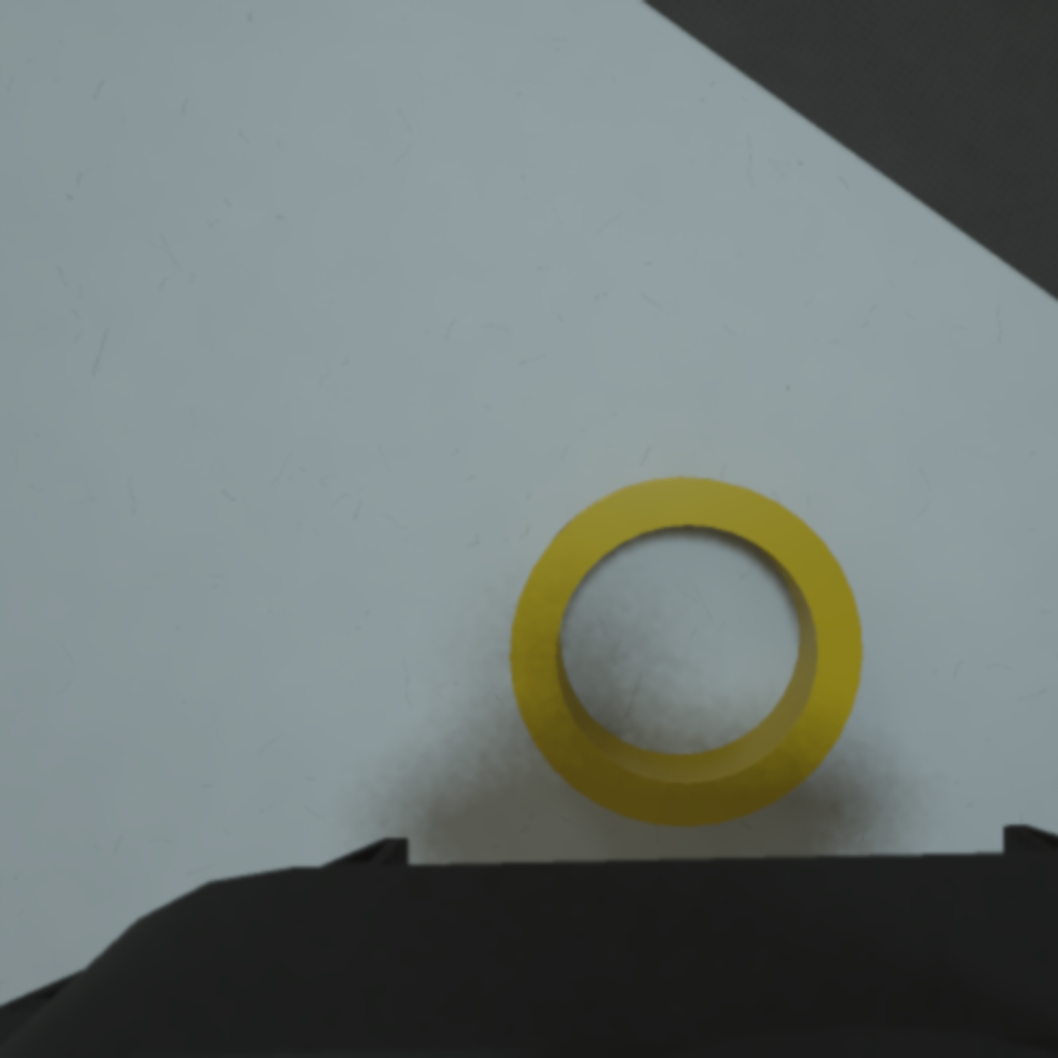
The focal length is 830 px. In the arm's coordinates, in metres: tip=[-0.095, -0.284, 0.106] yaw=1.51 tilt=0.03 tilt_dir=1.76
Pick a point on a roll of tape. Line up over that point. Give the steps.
Roll of tape: pixel (739, 761)
Where the gripper would land: (658, 651)
Error right in the image: about 0.024 m
Error up in the image: about -0.031 m
Image right, in the arm's axes = (cos(yaw), sin(yaw)) = (cos(1.51), sin(1.51)) = (0.061, 0.998)
Image up, in the arm's axes = (-sin(yaw), cos(yaw)) = (-0.998, 0.061)
Move = error right * image right + error up * image up = 0.024 * (0.061, 0.998) + (-0.031) * (-0.998, 0.061) = (0.032, 0.022) m
Goal = tip + move = (-0.095, -0.284) + (0.032, 0.022) = (-0.063, -0.262) m
Distance to move = sqrt(0.032^2 + 0.022^2) = 0.039 m
Lined up before moving (within 0.02 m)? 0.039 >= 0.02, so no
